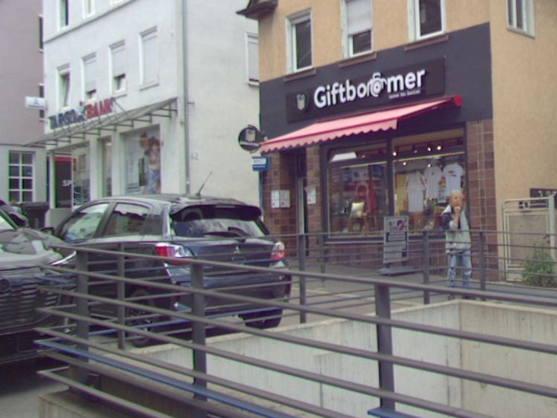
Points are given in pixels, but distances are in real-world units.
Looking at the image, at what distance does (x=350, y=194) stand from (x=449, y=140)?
2862 mm

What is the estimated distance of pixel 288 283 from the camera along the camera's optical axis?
8013 mm

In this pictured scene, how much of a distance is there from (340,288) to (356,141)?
4.25 meters

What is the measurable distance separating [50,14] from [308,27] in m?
13.4

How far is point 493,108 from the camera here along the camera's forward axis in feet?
44.4

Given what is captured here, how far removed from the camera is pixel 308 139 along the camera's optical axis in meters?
15.0

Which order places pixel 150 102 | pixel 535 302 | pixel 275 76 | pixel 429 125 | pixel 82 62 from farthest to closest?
pixel 82 62 → pixel 150 102 → pixel 275 76 → pixel 429 125 → pixel 535 302

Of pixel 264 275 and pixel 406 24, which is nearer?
pixel 264 275

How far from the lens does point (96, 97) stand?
2631 cm

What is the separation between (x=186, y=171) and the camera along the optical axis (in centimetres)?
2228

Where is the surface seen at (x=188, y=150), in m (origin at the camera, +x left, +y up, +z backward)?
(2.55, 1.67, -22.23)

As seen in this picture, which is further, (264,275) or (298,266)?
(264,275)

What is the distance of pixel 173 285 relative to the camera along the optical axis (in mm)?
7135

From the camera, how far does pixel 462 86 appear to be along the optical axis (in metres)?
14.2

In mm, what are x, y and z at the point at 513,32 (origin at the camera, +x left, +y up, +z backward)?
(-4653, 3405, -14076)

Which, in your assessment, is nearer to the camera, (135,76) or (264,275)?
(264,275)

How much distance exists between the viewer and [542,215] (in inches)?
570

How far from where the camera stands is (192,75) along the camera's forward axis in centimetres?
2258

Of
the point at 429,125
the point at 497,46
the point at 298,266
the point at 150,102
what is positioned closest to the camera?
the point at 298,266

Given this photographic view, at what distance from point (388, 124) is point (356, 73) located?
360 centimetres

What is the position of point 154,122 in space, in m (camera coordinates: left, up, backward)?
(3.66, 2.58, -23.33)

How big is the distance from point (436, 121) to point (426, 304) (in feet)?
15.0

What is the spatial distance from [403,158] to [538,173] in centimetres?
286
